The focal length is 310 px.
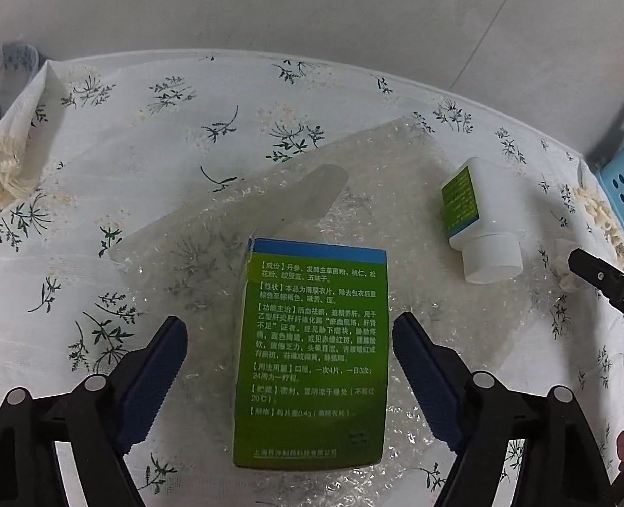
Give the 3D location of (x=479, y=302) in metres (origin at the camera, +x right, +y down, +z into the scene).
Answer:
(0.107, 0.031, 0.175)

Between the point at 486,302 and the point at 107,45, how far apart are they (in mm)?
356

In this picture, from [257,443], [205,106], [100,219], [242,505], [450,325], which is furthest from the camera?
[205,106]

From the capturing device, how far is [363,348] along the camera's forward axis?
93mm

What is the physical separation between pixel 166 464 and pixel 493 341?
0.640ft

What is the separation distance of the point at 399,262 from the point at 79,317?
17.2cm

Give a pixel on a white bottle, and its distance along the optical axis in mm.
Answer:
(479,223), 152 mm

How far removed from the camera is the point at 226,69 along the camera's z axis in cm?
20.4

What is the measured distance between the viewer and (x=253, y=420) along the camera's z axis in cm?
7.8

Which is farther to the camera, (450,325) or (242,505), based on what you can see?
(450,325)

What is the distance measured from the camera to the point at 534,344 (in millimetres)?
177

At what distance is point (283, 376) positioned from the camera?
0.085 metres

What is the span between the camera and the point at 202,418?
0.119 m

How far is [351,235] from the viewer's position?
169mm

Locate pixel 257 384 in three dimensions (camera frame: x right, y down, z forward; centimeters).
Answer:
(-1.5, 3.8, 8.3)

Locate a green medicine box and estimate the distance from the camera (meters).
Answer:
(313,359), 0.089 meters

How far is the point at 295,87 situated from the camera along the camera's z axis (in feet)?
0.690

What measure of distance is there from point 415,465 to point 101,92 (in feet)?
1.060

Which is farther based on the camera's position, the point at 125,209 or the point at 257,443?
the point at 125,209

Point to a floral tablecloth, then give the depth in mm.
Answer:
[116, 153], 158 mm
